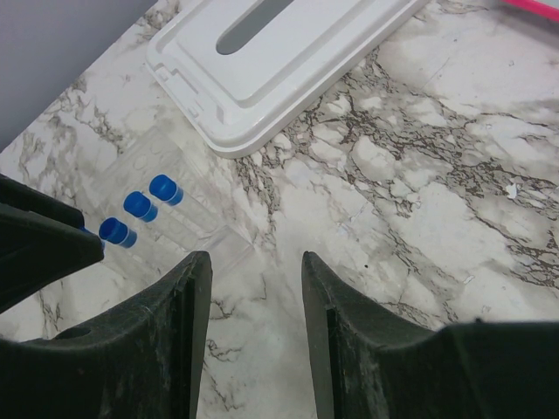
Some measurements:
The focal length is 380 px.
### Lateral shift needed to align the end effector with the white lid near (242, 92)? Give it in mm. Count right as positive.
-16

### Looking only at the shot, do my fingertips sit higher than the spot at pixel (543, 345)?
yes

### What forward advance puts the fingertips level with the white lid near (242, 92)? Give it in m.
0.196

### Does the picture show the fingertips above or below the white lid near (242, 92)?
below

